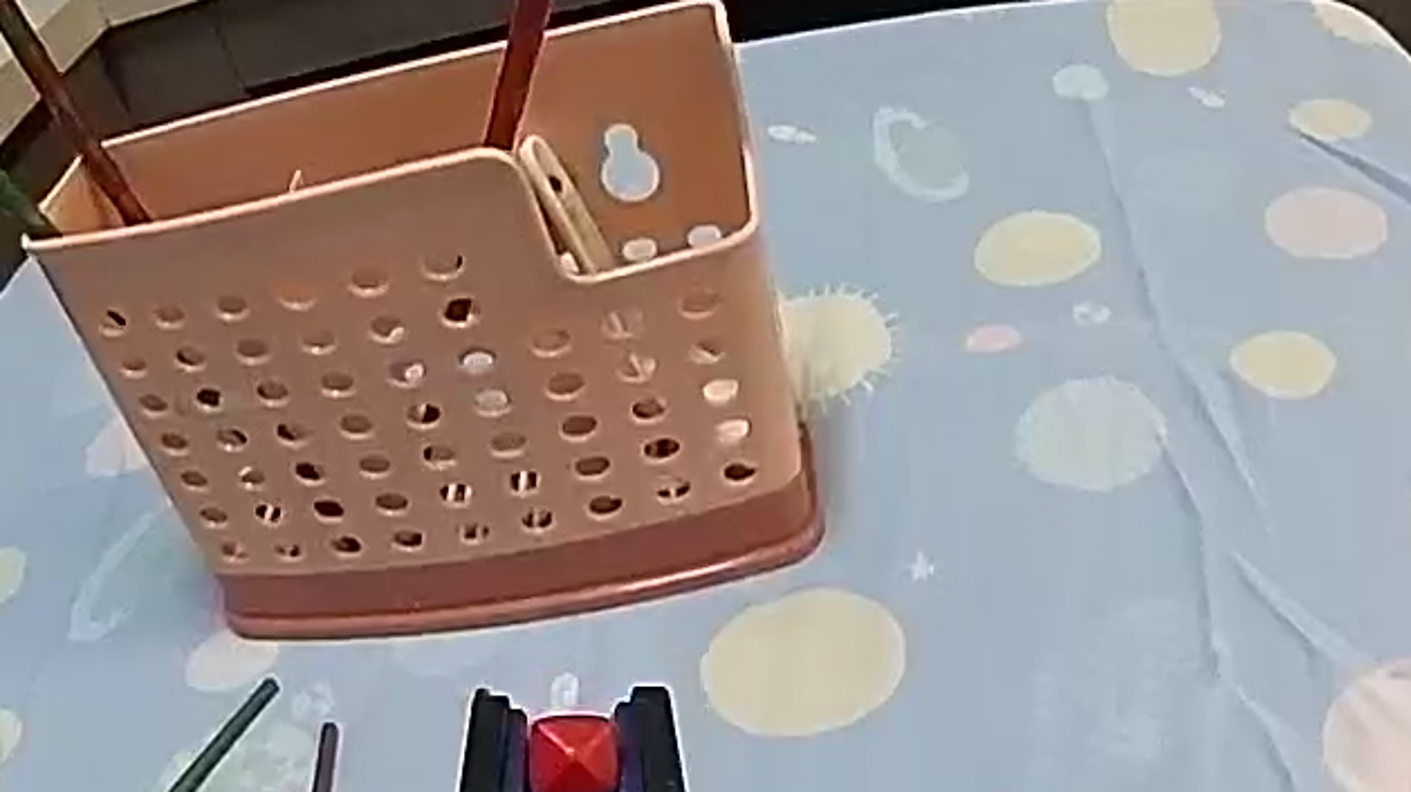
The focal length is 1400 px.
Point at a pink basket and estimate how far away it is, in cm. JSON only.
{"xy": [384, 404], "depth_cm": 35.7}
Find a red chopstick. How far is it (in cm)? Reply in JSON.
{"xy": [535, 21], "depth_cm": 28.7}
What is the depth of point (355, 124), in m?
0.376
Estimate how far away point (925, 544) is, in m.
0.377
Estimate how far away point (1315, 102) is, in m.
0.500
